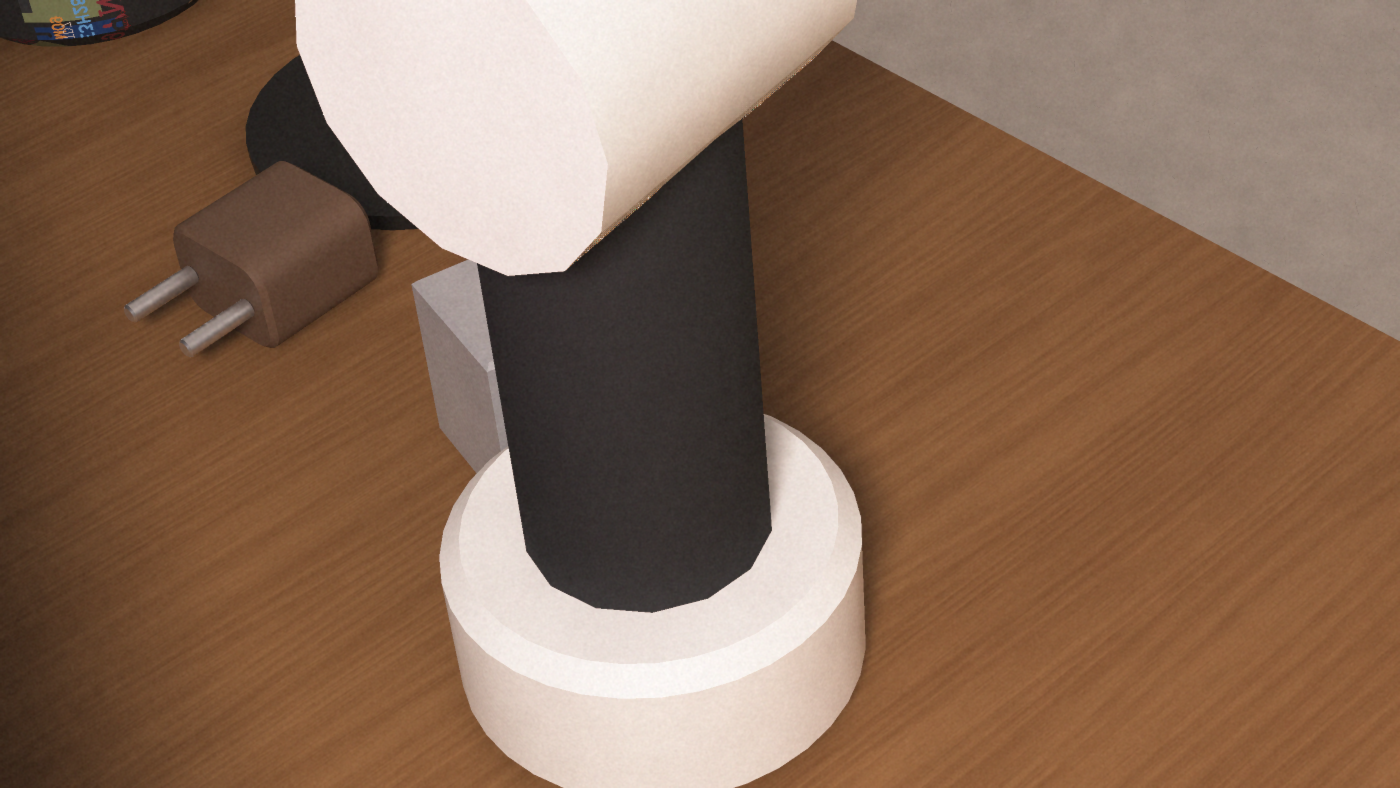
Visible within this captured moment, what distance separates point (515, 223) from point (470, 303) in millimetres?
124

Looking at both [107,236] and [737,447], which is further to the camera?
[107,236]

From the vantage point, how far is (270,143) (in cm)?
56.1

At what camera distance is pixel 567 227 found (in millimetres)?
322

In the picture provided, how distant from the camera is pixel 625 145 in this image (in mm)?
310

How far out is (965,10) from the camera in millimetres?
2273

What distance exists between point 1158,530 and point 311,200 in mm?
195

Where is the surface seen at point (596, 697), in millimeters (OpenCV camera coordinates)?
(-17, 50, 387)

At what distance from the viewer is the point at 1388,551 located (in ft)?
1.446

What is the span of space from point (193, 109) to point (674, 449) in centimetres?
25.5

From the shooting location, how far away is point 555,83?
305mm

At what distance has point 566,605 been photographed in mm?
397

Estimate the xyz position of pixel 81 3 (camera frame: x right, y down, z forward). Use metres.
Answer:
(-0.157, -0.099, 0.593)

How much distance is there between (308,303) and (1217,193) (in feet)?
5.315

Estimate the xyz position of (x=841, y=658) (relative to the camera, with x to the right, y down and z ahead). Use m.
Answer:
(0.025, 0.046, 0.408)

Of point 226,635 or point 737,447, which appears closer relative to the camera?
point 737,447

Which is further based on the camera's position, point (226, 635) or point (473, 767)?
point (226, 635)

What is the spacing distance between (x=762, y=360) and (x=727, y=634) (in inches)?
4.55

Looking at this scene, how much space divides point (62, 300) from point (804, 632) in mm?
219

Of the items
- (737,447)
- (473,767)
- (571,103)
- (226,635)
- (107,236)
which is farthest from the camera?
(107,236)

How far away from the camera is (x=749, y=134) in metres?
0.557

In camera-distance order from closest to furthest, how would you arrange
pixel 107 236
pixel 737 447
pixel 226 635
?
1. pixel 737 447
2. pixel 226 635
3. pixel 107 236

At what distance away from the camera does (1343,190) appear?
6.621 ft
